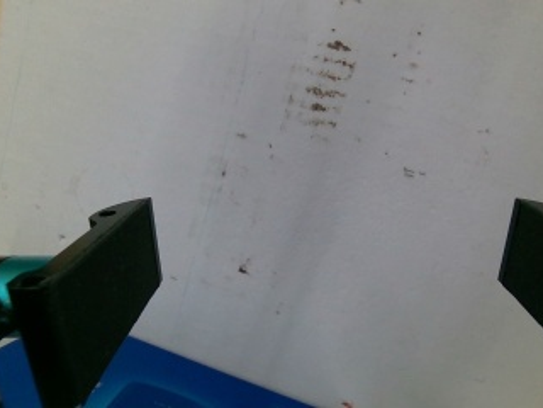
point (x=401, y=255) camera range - 0.267 m
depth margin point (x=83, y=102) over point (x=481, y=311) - 0.041 m
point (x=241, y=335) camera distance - 0.296 m
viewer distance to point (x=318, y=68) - 0.265 m
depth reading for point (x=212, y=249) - 0.293 m
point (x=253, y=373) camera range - 0.297 m
